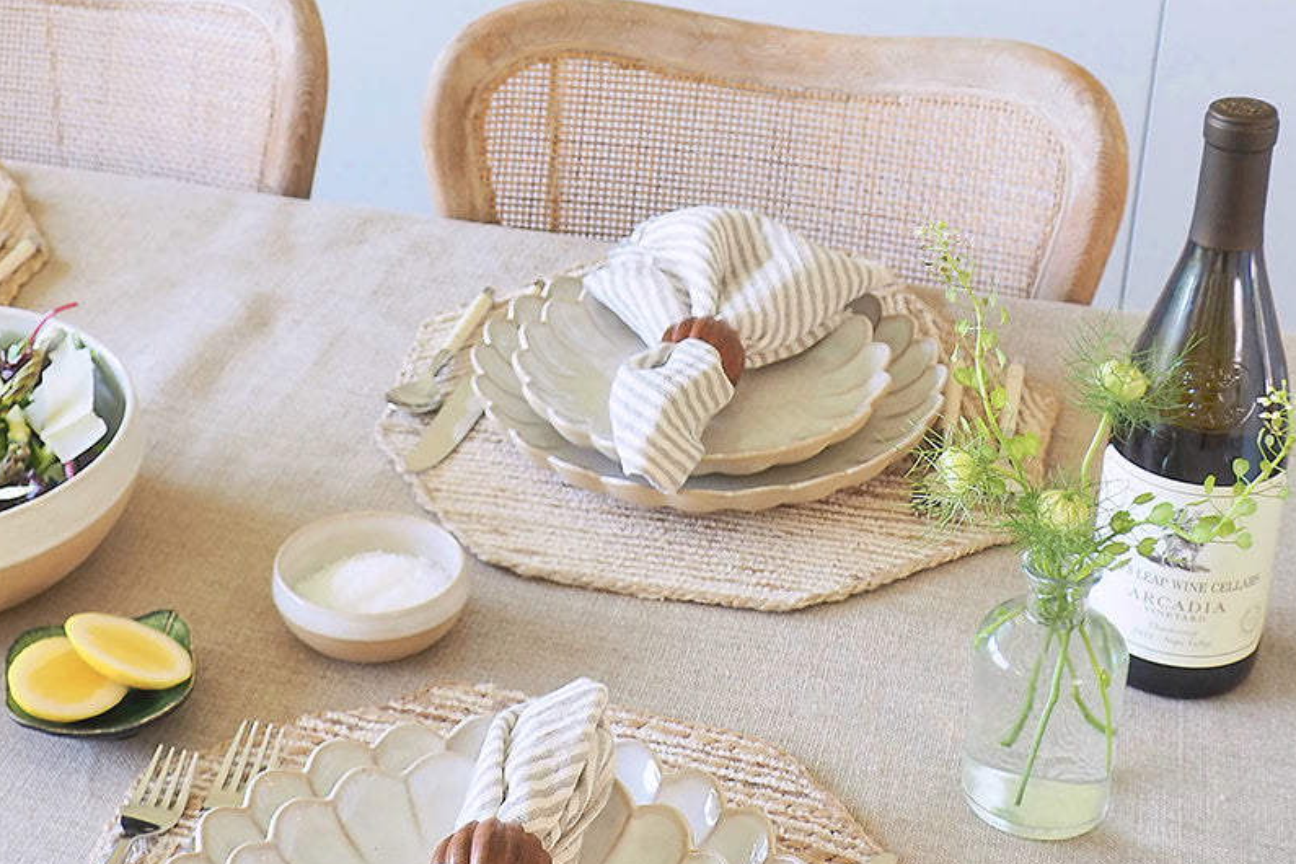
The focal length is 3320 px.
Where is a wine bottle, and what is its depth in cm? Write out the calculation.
Location: (1203, 432)
Endpoints: (1179, 695), (1238, 100)
Size in the image = √((1238 - 1179)² + (695 - 100)²) = 598 px
Physical size ≈ 27.3 cm
Distance = focal length · physical size / size in the image = 3320 · 27.3 / 598 = 151.6 cm
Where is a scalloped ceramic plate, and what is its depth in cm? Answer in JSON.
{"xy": [393, 830], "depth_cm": 140.4}
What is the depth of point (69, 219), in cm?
203.3
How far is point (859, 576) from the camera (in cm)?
161.7
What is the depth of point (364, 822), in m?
1.407
